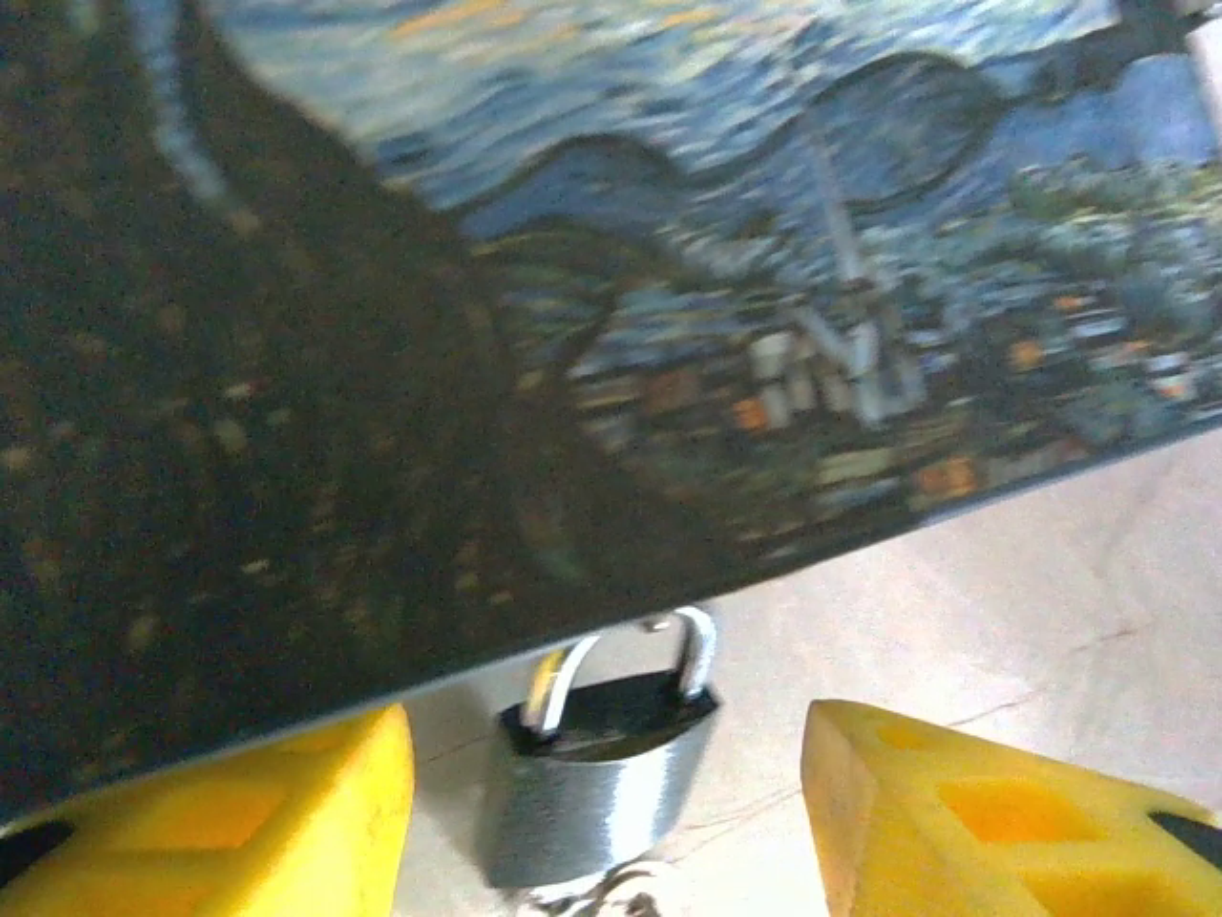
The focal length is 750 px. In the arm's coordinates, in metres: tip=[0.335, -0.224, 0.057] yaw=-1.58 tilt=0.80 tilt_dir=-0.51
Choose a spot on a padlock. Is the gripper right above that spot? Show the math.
Padlock: pixel (583, 780)
Going straight down, the gripper lands at: (582, 738)
Offset right in the picture ≈ 0.001 m
Offset up in the picture ≈ -0.006 m
Picture right, in the arm's axes = (cos(yaw), sin(yaw)) = (cos(-1.58), sin(-1.58)) = (-0.009, -1.000)
Picture up, in the arm's axes = (-sin(yaw), cos(yaw)) = (1.000, -0.009)
Move = offset right · picture right + offset up · picture up = 0.001 · (-0.009, -1.000) + (-0.006) · (1.000, -0.009) = (-0.006, -0.001) m
New position = tip + move = (0.335, -0.224) + (-0.006, -0.001) = (0.329, -0.225) m
Distance to move = √((-0.006)² + (-0.001)²) = 0.006 m
Lined up (within 0.02 m)? 0.006 < 0.02, so yes
